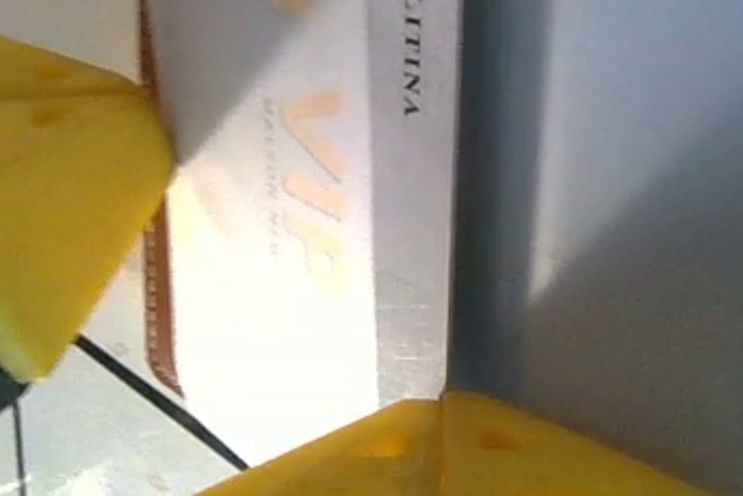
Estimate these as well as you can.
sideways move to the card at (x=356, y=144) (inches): left by 0.4
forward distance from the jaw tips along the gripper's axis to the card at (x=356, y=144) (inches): 1.0
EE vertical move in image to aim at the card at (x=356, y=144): up
